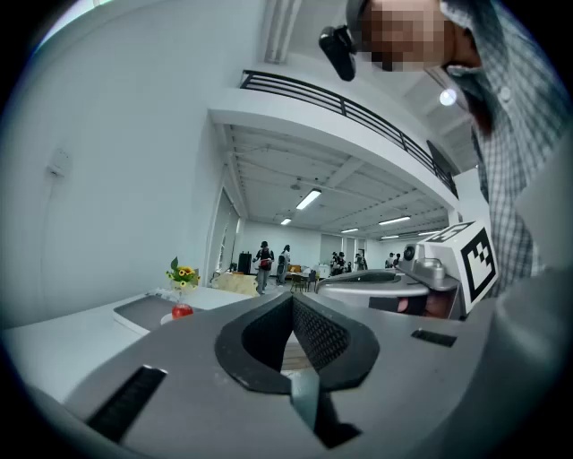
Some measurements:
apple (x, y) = (182, 310)
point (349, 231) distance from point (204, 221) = 4.25 m
